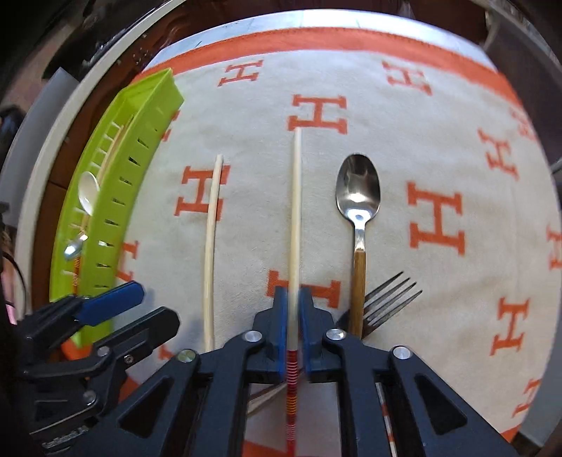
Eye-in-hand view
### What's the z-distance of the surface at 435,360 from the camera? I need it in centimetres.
About 10.3 centimetres from the camera.

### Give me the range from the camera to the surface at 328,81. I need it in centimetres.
The depth is 15.4 centimetres.

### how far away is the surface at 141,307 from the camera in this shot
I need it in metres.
It's 0.150 metres away.

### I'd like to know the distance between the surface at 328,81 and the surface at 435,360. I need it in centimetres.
About 23.8 centimetres.

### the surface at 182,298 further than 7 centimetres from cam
yes

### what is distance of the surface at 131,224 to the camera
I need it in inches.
Maybe 6.6 inches.

